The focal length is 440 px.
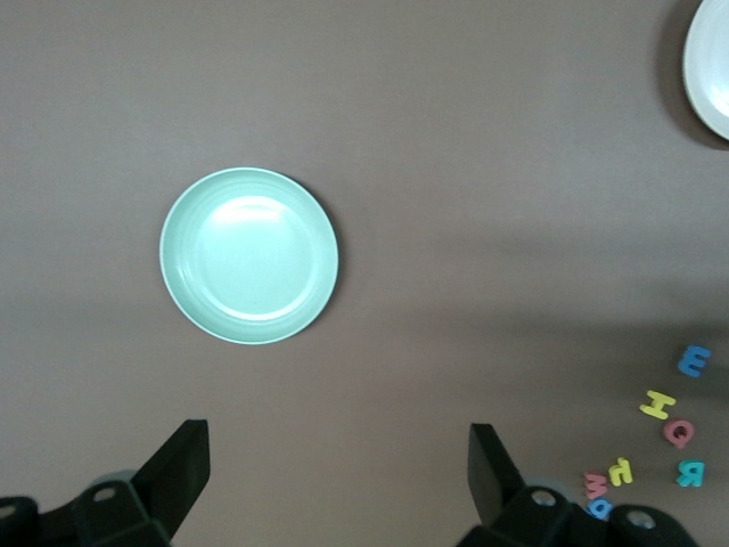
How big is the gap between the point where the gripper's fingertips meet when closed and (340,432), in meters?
0.415

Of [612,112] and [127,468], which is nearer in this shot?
[612,112]

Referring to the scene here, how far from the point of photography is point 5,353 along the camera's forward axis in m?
0.538

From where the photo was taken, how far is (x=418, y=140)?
49.4 centimetres

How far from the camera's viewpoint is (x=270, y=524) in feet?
1.905

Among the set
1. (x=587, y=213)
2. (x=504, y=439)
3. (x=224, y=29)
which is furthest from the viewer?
(x=504, y=439)

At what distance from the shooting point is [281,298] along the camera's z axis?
51.9 cm

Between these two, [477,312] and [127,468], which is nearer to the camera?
[477,312]

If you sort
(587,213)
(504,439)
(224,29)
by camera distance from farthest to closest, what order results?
(504,439) > (587,213) > (224,29)

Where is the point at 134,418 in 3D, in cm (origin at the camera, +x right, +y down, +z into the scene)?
(-29.5, 17.8, 55.4)

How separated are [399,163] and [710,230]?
1.224 ft

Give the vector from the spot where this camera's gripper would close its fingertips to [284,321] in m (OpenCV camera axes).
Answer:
(-0.088, -0.011, 0.353)

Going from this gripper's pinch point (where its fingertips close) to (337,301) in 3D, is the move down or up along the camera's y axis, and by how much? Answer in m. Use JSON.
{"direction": "up", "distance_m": 0.035}

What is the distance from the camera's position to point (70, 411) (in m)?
0.552

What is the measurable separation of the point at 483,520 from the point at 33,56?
0.617 meters

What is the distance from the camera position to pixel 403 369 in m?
0.542

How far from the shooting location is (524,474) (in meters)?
0.567

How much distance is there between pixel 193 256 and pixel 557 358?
0.452 metres

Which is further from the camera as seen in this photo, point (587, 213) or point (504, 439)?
point (504, 439)

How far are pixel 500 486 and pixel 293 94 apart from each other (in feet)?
1.531

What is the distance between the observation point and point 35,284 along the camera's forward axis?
523 millimetres

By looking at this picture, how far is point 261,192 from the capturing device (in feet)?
1.624

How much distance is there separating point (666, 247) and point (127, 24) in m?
0.659

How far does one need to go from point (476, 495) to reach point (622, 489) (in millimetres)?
566

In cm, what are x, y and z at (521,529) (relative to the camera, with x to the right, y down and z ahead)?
(3.2, 5.3, 9.2)

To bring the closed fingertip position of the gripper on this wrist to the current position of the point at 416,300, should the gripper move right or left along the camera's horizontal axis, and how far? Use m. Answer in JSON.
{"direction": "right", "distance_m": 0.068}

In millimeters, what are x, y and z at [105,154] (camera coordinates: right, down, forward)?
(-298, -141, 497)
